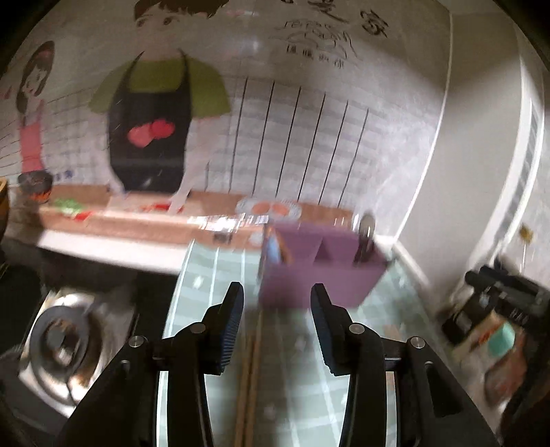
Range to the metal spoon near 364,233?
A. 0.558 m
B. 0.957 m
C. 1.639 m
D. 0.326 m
D
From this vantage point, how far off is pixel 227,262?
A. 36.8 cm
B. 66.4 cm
A
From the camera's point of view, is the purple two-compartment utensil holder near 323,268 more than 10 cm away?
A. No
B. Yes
B
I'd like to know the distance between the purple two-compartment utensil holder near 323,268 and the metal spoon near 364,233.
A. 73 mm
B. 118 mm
B
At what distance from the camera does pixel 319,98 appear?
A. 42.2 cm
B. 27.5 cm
B
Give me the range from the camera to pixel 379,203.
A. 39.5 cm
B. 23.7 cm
A
